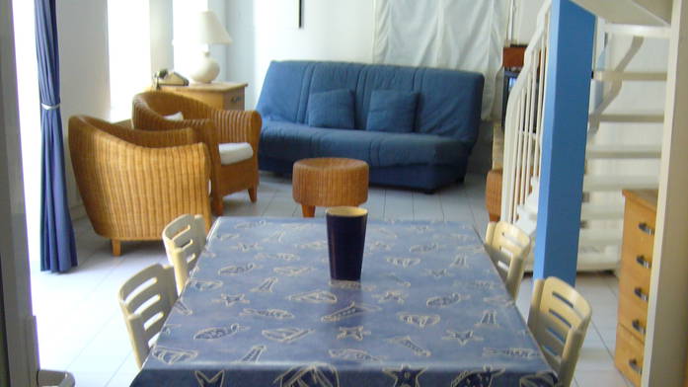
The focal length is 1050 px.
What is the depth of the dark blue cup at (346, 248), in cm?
278.7
